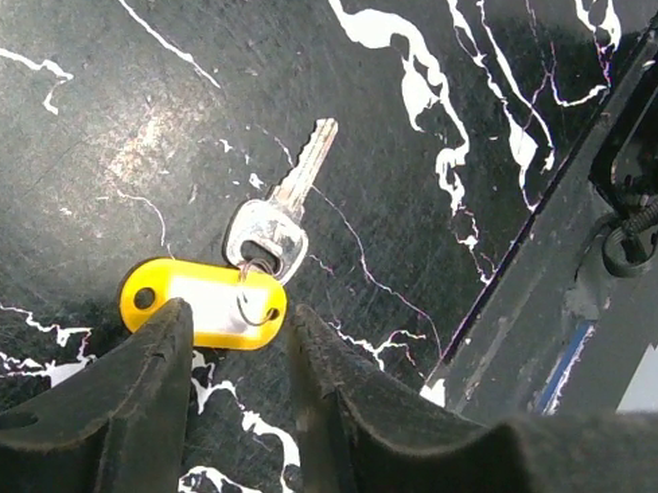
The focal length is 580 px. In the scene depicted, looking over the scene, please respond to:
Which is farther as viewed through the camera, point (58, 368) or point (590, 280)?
point (590, 280)

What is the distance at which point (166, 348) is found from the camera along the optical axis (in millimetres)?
106

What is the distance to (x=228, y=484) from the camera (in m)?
0.167

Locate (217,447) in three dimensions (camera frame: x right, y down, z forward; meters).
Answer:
(-0.032, 0.057, 0.163)

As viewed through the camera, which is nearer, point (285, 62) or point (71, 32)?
point (71, 32)

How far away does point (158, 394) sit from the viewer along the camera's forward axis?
0.093 metres

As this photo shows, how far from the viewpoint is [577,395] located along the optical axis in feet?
0.934

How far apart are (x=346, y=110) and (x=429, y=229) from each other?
5.5cm

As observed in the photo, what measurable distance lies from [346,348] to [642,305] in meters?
0.258

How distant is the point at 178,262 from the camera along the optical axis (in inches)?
5.77

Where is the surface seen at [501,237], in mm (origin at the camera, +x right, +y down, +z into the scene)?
(65, -4, 237)

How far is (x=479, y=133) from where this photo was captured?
0.222 metres

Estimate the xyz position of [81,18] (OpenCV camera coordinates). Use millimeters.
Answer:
(-57, -53, 127)

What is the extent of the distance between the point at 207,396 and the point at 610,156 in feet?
0.696

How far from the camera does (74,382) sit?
0.087 metres

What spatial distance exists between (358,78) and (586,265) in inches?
6.21

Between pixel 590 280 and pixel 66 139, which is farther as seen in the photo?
pixel 590 280

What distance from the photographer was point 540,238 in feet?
0.846

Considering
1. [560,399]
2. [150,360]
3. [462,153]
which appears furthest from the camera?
[560,399]

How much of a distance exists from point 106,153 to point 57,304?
0.038 metres

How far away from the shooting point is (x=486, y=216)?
0.229 meters

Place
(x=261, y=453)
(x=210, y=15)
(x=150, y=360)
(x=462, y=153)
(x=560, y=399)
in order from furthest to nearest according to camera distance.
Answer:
(x=560, y=399) > (x=462, y=153) > (x=261, y=453) > (x=210, y=15) > (x=150, y=360)
